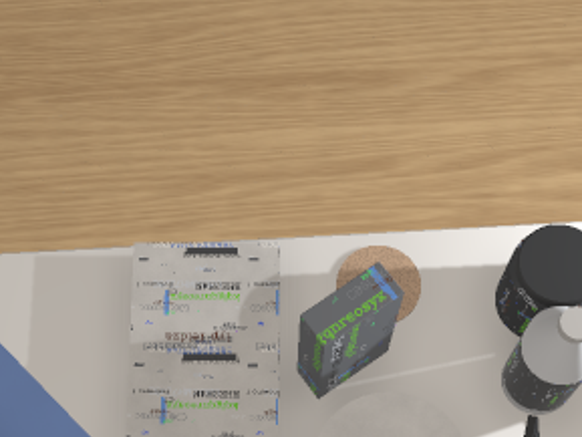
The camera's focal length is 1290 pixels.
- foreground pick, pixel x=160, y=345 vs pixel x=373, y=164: pixel x=160, y=345
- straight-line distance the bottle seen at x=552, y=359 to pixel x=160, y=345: 0.39 m
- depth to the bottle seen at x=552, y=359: 1.17 m
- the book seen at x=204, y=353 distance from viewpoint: 1.29 m
